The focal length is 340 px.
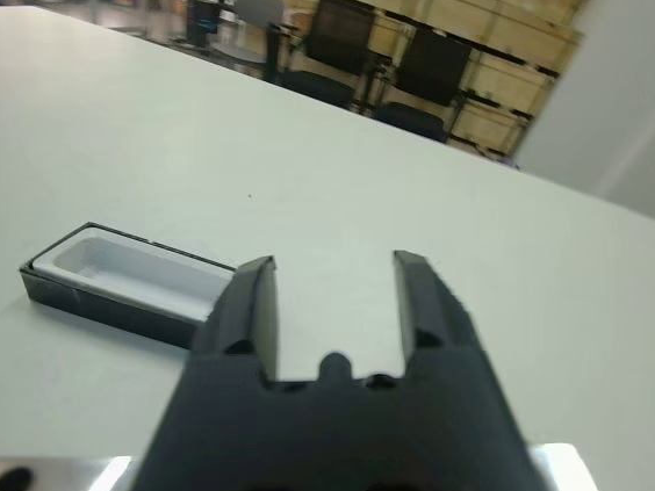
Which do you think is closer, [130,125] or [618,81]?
[130,125]

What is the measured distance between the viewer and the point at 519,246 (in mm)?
377

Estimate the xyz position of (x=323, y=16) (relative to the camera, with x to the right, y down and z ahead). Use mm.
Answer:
(-24, -1561, 2510)

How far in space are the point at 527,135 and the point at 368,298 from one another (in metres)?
2.722

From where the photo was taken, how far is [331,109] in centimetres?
63.1

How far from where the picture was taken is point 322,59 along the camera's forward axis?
8.095 ft

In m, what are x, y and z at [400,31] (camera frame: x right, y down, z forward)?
(0.513, -1.496, 2.542)

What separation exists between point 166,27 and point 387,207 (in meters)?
4.256

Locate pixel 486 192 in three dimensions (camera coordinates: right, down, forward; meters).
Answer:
(0.227, -0.076, 0.492)

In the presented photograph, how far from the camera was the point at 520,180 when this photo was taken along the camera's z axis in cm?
58.5

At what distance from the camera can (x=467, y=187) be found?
0.492m

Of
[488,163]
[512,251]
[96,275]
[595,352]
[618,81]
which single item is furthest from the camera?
[618,81]

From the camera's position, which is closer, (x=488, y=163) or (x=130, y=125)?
(x=130, y=125)

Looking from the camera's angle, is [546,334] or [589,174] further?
[589,174]

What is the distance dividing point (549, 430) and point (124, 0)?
4826 mm

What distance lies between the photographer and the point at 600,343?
26.8 centimetres

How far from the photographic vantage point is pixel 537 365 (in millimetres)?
230

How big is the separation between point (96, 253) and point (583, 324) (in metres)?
0.368

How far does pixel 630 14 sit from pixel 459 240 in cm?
266.6

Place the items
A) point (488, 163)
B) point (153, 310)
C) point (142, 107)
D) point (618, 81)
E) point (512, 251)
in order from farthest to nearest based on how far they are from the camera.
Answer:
1. point (618, 81)
2. point (488, 163)
3. point (142, 107)
4. point (512, 251)
5. point (153, 310)

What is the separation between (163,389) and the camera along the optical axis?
0.158 metres

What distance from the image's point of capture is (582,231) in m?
0.465

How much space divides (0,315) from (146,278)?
0.219 ft
